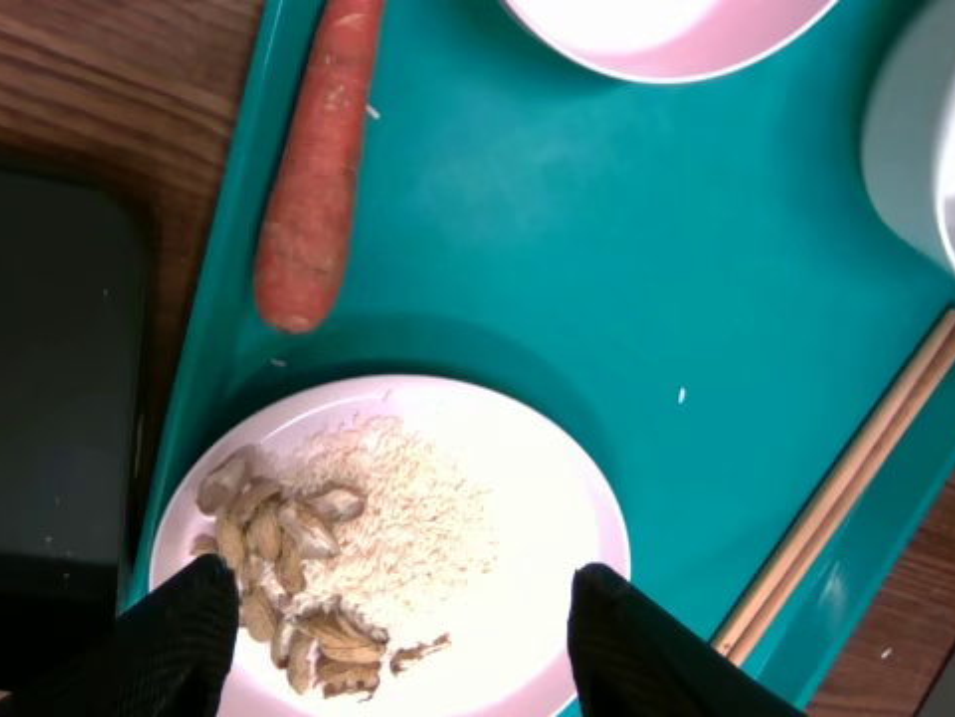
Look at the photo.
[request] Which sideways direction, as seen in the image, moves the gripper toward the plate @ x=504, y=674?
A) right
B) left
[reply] A
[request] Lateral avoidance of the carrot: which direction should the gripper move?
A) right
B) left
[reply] A
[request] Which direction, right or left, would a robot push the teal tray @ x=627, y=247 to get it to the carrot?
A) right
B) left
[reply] B
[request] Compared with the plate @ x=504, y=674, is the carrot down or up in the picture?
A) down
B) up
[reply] B
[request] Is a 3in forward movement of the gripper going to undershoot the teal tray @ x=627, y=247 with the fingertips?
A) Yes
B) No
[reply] A
